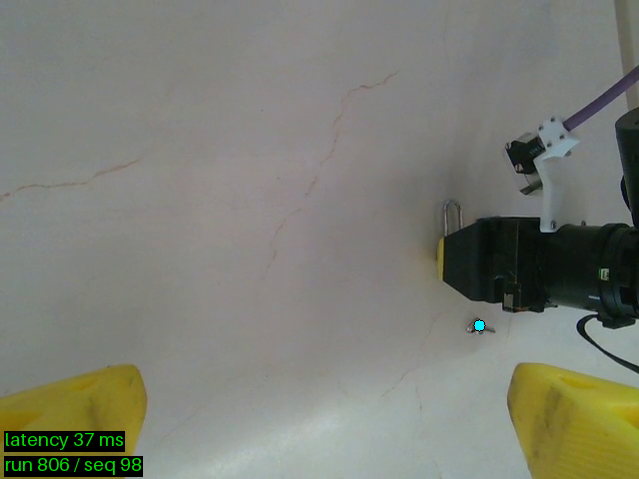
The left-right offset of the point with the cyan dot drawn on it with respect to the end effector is fifteen centimetres to the right.
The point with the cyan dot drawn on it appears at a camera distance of thirty-eight centimetres.
